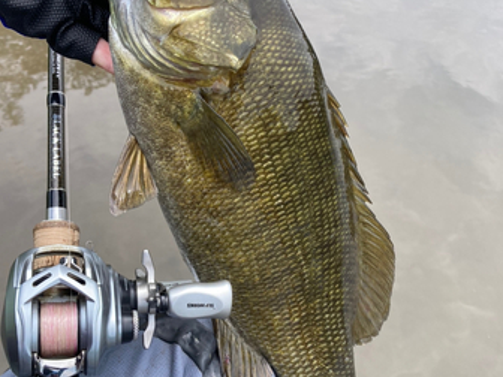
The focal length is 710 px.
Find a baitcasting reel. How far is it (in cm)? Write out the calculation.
Location: (89, 308)
Edges: (2, 320), (229, 290)
Size in the image = √((229 − 2)² + (320 − 290)²) = 229 px
Actual size ≈ 11.0 cm
Distance from the camera = focal length × actual size / size in the image = 710 × 11.0 / 229 = 34.1 cm
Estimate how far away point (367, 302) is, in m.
0.452
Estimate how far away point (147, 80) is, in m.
0.391
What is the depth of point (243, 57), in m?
0.386
